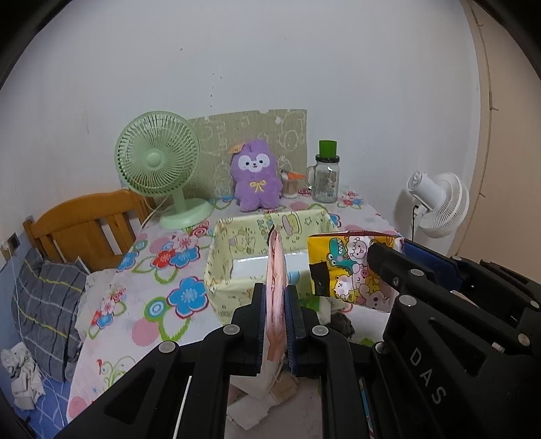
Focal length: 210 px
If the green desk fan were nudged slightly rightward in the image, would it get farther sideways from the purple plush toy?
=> No
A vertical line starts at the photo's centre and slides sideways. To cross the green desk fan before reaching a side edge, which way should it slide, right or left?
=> Left
